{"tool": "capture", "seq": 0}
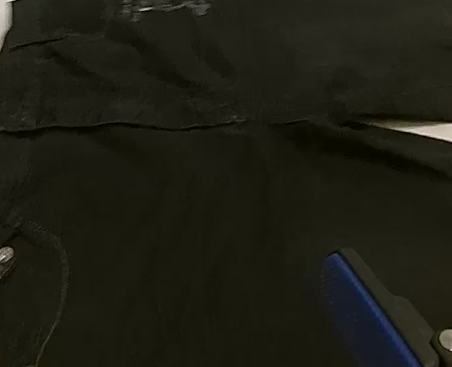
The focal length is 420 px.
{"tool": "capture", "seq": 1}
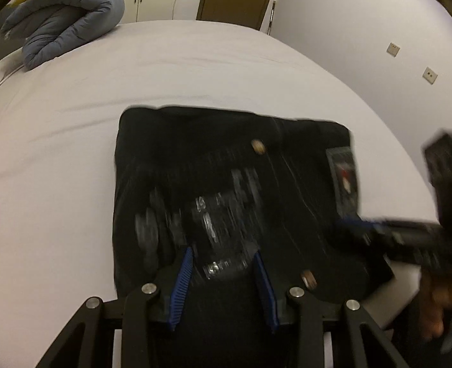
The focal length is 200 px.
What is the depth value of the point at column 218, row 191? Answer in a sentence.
The camera is separated from the point at column 218, row 191 by 14.0 centimeters.
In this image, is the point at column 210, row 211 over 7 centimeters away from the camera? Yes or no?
Yes
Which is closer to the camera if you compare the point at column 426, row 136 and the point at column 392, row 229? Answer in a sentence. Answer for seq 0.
Looking at the point at column 426, row 136 and the point at column 392, row 229, what sits nearer the lens is the point at column 392, row 229.
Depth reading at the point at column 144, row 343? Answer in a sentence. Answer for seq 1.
The range from the camera to the point at column 144, row 343 is 4.3 centimeters.
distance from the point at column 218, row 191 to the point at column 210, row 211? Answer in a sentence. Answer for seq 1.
Between the point at column 218, row 191 and the point at column 210, row 211, the distance is 1.6 centimeters.
